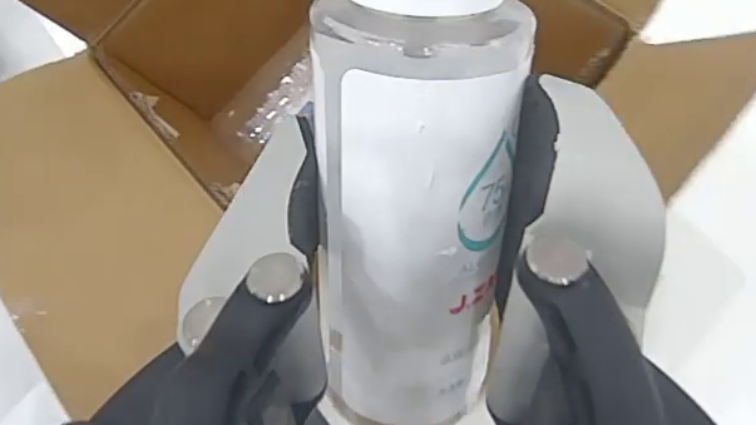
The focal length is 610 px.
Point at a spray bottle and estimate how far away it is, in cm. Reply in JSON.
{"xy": [420, 50], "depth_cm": 9.7}
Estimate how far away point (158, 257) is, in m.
0.330
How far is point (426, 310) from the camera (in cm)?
11.8
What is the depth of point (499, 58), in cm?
10.2
